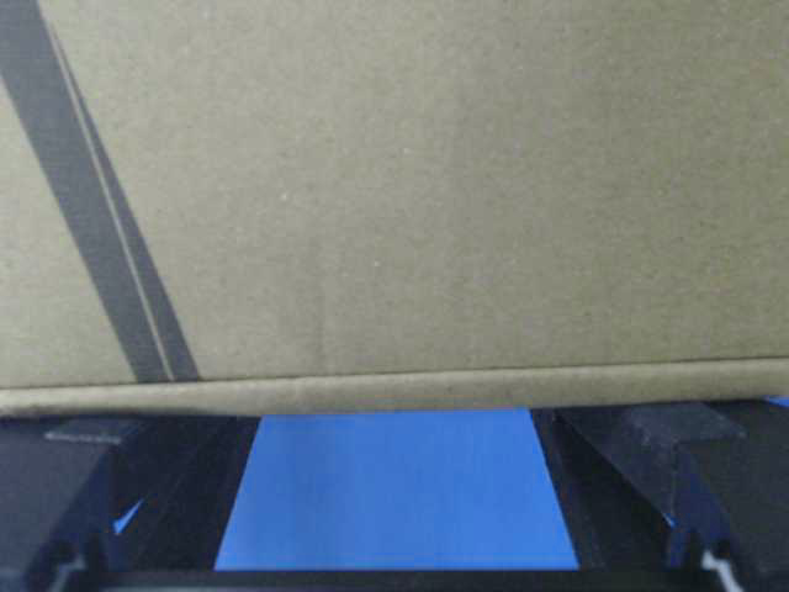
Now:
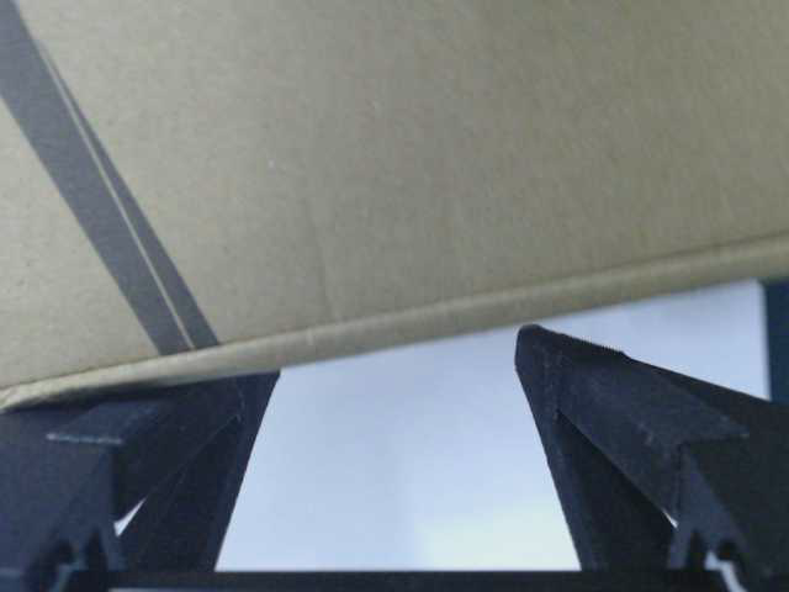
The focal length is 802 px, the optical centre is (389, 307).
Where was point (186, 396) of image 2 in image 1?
on the gripper
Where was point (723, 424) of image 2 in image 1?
on the gripper
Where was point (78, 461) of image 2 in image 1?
on the gripper
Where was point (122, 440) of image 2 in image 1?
on the gripper
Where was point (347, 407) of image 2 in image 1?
out of view
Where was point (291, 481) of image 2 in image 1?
out of view
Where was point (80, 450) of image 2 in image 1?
on the gripper
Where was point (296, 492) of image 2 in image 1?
out of view
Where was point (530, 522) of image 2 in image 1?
out of view
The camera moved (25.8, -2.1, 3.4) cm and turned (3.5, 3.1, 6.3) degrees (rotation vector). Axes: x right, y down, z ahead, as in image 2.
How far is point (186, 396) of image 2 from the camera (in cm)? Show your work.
In image 1: it moves with the camera, so can't triangulate
Depth ≈ 11.2 cm
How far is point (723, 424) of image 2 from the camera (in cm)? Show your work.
In image 1: it moves with the camera, so can't triangulate
Depth ≈ 9.6 cm
